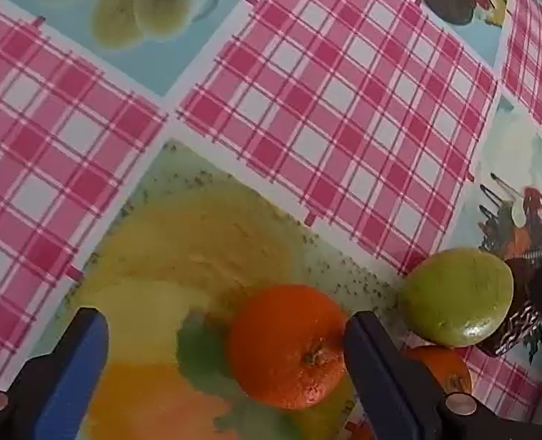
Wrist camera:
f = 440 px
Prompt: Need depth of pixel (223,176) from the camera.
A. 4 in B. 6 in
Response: B

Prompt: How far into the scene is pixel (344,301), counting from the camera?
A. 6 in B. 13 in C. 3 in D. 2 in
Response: A

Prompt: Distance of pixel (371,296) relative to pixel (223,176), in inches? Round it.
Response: 3 in.

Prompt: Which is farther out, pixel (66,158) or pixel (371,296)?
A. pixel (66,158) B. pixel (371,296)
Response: B

